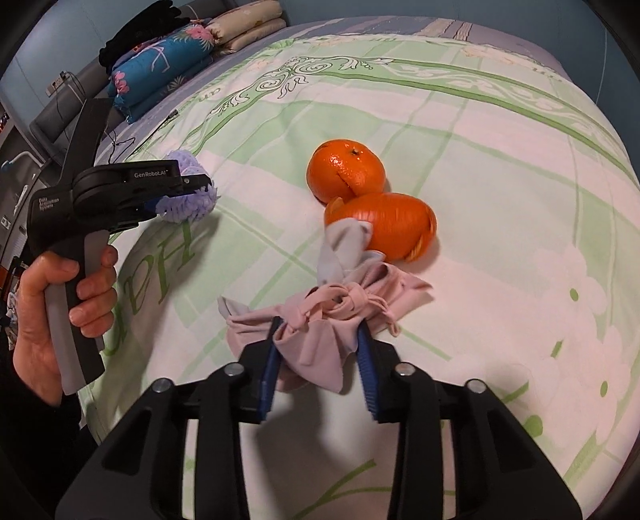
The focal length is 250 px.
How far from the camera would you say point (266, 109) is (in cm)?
29.8

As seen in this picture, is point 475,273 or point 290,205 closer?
point 475,273

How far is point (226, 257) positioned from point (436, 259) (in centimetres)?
14.5

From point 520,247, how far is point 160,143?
1.914 feet

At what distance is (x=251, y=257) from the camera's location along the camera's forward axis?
170mm

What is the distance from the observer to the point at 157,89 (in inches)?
32.86

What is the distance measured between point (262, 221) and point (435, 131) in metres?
0.17

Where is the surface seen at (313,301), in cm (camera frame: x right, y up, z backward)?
(-0.3, -1.8, -10.8)

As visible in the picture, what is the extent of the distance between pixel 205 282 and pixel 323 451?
13.7 centimetres

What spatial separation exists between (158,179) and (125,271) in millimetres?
144

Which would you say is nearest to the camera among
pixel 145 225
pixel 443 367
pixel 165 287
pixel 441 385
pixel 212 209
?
pixel 441 385

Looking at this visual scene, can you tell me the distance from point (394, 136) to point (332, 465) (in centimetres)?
24.9

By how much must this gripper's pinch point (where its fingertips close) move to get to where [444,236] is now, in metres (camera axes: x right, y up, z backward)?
(0.077, 0.051, -0.011)

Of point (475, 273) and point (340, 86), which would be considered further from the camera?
point (340, 86)

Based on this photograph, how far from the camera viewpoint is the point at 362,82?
0.884ft

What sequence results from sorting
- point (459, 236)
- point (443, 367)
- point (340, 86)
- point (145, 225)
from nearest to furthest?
point (443, 367) → point (459, 236) → point (145, 225) → point (340, 86)

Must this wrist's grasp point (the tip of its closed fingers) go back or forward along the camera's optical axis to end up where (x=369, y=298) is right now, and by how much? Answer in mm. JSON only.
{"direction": "back", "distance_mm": 19}

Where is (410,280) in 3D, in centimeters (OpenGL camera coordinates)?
(4.7, -1.0, -12.3)

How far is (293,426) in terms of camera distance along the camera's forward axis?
107mm

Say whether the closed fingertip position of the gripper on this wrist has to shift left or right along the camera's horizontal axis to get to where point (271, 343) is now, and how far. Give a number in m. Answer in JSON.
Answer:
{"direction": "left", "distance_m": 0.020}

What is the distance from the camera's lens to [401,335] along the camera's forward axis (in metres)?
0.12

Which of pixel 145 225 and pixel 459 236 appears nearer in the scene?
pixel 459 236

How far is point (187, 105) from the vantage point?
45.5 centimetres

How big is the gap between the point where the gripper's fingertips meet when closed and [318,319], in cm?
2.8

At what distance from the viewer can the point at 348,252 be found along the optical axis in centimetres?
12.3

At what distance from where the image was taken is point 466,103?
0.20 meters

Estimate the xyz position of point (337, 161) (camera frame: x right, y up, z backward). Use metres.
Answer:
(0.012, 0.068, -0.158)
